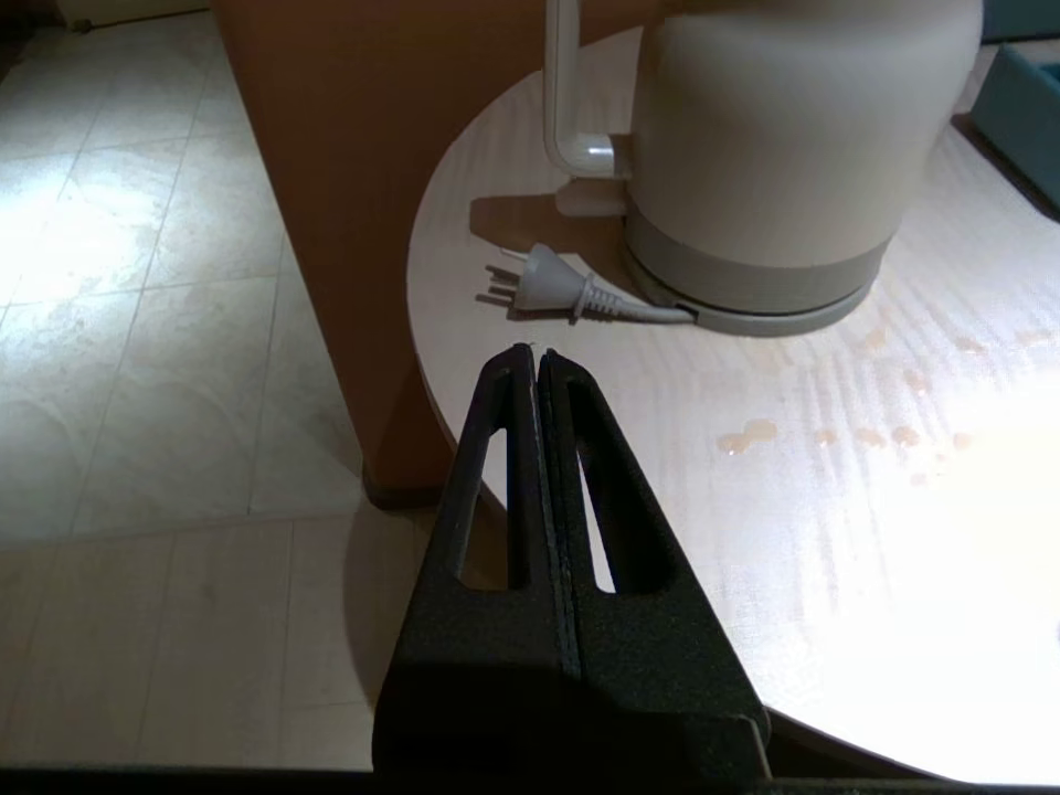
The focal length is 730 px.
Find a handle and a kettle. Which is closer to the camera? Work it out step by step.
Handle: at (581, 150), depth ≈ 37.2 cm
Kettle: at (796, 97), depth ≈ 29.8 cm
Comparison: 29.8 < 37.2
Closer: kettle
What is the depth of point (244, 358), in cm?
152.2
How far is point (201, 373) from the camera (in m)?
1.50
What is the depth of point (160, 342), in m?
1.57
